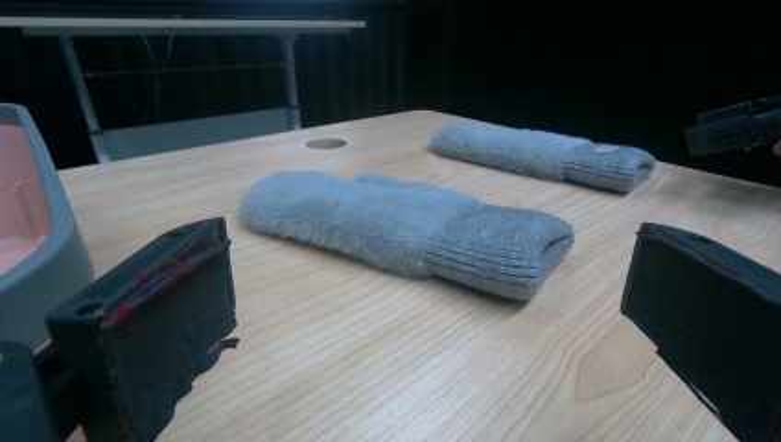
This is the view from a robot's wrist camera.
The grey mitten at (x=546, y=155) would vanish from the frame earliest under a pan in which direction, left or right? Return JSON.
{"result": "left"}
Suppose the grey mitten moved straight down the image without any sideways drift. Would it end up in the left half of the frame? Return JSON.
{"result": "no"}
